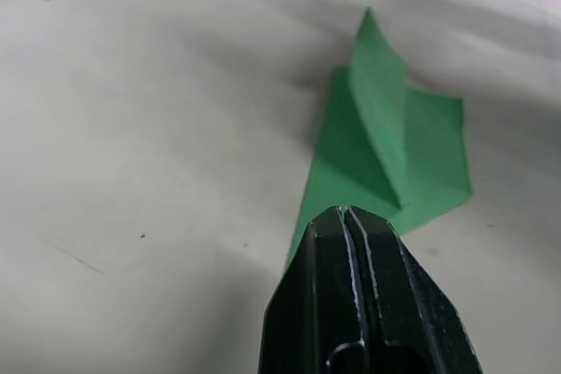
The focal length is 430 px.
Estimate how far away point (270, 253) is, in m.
0.144
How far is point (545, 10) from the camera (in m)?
0.399
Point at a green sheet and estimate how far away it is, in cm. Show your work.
Pixel: (390, 153)
Endpoints: (321, 130), (466, 165)
Span in pixels = √((466 - 321)² + (165 - 130)²) = 149 px
Physical span ≈ 7.2 cm
Depth = focal length · physical span / span in pixels = 430 · 7.2 / 149 = 20.8 cm
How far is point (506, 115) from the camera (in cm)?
24.7
